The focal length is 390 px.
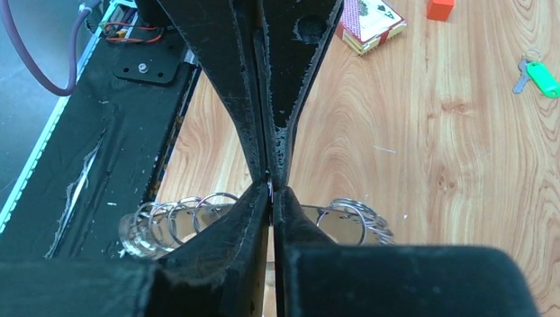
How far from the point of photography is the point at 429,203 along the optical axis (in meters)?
0.37

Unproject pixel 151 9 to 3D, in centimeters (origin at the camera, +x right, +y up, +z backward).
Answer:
(-14.2, 16.5, -42.4)

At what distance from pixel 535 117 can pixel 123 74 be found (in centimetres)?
45.1

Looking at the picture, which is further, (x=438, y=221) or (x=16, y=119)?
(x=16, y=119)

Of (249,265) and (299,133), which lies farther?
(299,133)

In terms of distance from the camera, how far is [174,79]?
42.8 centimetres

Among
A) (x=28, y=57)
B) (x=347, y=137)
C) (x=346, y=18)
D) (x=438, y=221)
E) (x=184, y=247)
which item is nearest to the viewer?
(x=184, y=247)

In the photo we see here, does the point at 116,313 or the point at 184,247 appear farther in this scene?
the point at 184,247

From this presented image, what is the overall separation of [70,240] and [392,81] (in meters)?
0.36

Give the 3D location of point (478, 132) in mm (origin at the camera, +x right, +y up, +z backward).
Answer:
(208, 27, -398)

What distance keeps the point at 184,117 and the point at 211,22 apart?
1.099 feet

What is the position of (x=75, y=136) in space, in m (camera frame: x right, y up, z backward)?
(-0.213, 0.023, -0.402)

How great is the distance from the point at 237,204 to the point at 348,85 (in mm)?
332

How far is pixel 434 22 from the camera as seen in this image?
0.46 metres

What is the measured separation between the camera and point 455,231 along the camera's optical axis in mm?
356

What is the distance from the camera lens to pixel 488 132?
0.40m

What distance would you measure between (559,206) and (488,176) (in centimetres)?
6.9

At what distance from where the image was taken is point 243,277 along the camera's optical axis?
8.0 cm

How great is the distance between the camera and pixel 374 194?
0.37m

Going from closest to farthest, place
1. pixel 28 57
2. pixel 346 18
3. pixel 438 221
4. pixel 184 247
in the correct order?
1. pixel 184 247
2. pixel 28 57
3. pixel 438 221
4. pixel 346 18

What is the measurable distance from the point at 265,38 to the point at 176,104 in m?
0.35

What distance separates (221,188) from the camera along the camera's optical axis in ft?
1.24

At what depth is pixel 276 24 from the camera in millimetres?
87
